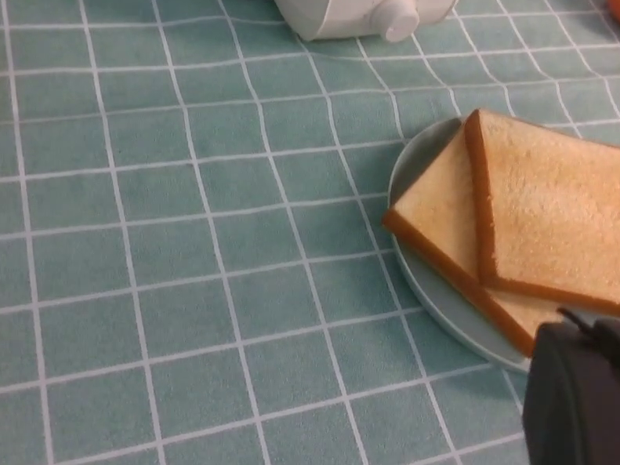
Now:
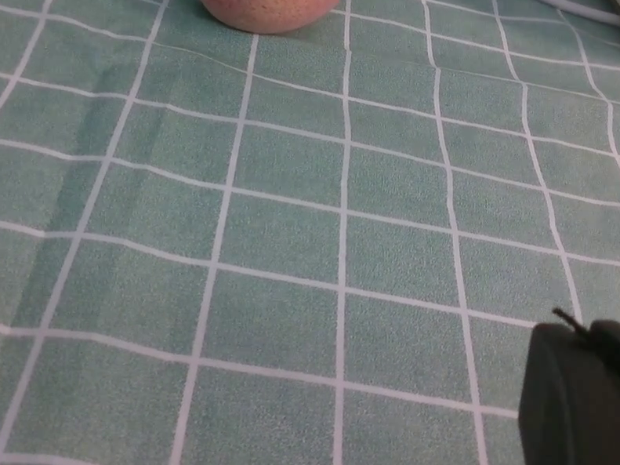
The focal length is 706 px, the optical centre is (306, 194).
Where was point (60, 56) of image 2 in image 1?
out of view
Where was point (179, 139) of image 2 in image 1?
out of view
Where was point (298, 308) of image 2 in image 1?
[8, 413]
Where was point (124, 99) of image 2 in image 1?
out of view
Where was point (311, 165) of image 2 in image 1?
[0, 268]
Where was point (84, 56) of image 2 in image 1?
out of view
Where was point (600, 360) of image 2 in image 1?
on the gripper
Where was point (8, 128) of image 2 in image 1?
out of view
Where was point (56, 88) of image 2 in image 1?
out of view
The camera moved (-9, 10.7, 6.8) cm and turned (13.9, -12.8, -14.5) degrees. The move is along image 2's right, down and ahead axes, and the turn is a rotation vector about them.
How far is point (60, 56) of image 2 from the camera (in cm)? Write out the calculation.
Match in image 1: out of view, so can't triangulate
Depth ~ 29.6 cm
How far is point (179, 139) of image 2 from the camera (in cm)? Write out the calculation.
Match in image 1: out of view, so can't triangulate
Depth ~ 28.4 cm
